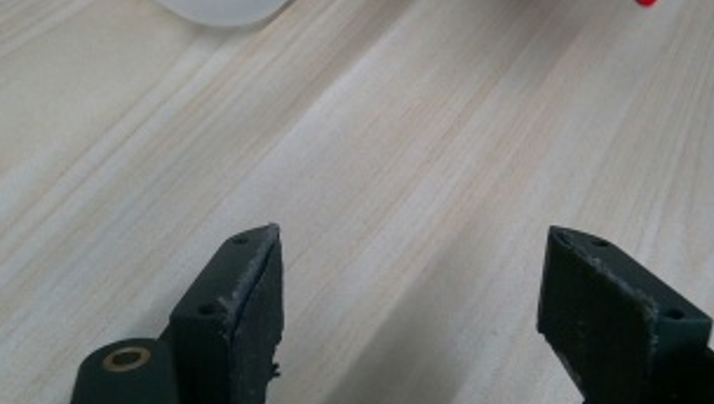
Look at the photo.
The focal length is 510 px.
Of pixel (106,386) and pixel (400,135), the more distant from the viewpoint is pixel (400,135).
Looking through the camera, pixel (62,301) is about 12 centimeters away.
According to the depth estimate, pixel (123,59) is 15 centimeters from the camera.
